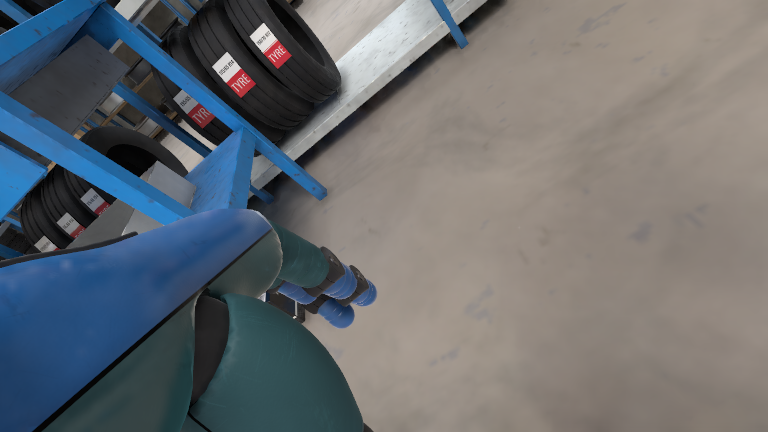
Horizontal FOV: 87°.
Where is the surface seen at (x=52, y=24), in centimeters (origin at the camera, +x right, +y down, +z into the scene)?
(-71.8, -41.5, 88.3)

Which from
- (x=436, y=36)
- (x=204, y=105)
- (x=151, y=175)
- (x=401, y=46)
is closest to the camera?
(x=151, y=175)

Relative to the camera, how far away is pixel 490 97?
1335 millimetres

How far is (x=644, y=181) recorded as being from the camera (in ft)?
2.78

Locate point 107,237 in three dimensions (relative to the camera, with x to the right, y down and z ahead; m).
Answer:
(-0.946, 0.074, 1.395)

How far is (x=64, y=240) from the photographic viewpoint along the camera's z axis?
1.91m

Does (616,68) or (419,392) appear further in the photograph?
(616,68)

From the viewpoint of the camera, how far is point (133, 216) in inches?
41.47

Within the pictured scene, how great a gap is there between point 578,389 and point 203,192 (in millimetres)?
1114

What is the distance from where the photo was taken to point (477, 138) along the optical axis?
126.0 centimetres

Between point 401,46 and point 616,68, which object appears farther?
point 401,46

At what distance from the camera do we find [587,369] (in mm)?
718

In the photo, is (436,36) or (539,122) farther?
(436,36)

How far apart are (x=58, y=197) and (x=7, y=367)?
229.0 centimetres

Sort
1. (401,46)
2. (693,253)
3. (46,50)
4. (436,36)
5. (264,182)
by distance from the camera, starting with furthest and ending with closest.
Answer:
(264,182) → (401,46) → (436,36) → (46,50) → (693,253)

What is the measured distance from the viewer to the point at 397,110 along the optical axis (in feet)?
5.51

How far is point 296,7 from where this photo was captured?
4.33 metres

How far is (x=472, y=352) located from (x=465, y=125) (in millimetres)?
752

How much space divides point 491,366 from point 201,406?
84.1 cm

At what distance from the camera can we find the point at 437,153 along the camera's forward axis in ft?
4.41

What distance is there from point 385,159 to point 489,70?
480 millimetres

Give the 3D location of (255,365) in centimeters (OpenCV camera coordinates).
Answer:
(-2.4, 2.8, 7.8)

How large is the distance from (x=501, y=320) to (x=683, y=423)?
34.1cm
